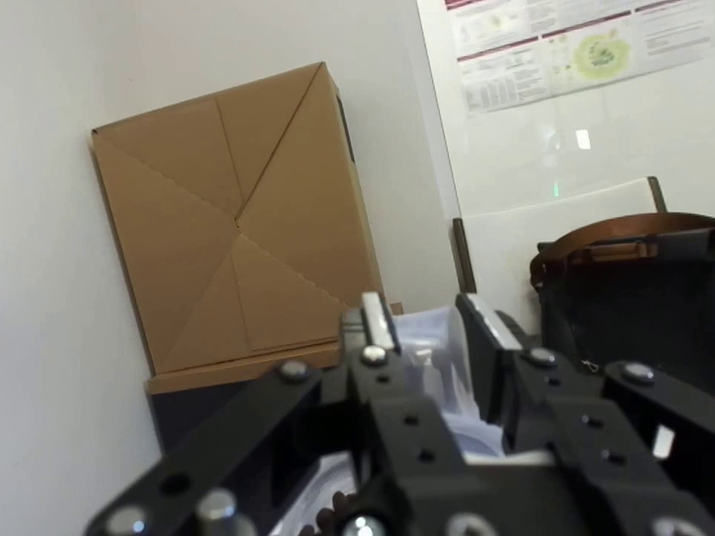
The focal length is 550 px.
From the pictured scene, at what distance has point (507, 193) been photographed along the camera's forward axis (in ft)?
6.393

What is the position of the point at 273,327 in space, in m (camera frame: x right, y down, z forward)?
(-0.173, 0.124, 1.115)

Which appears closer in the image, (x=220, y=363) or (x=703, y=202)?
(x=220, y=363)

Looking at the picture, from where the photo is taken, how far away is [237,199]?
1.079 m

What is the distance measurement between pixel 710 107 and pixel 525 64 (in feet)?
2.113

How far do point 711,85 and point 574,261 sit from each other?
1318 millimetres

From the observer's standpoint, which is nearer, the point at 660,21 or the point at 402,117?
the point at 402,117

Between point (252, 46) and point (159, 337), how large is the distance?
0.655 meters

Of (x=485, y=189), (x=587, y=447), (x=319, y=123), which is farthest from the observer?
(x=485, y=189)

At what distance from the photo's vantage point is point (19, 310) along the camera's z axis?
0.773 m

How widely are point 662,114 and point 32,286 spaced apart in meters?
2.024

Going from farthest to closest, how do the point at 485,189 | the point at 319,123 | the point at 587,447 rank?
the point at 485,189 → the point at 319,123 → the point at 587,447

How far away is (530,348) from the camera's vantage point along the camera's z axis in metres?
0.137

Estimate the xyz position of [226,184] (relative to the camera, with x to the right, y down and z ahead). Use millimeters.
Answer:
(-262, -168, 1076)

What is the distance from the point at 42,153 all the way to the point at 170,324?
42.9cm

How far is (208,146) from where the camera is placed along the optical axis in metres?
1.068

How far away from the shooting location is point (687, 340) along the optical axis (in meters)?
1.001

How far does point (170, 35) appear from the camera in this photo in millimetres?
1176

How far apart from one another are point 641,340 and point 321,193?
25.92 inches

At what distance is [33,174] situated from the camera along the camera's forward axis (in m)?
0.848

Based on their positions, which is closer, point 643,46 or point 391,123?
point 391,123

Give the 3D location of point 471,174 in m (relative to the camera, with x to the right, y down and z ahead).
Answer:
(0.399, -0.329, 1.953)

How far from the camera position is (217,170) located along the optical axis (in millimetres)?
1073
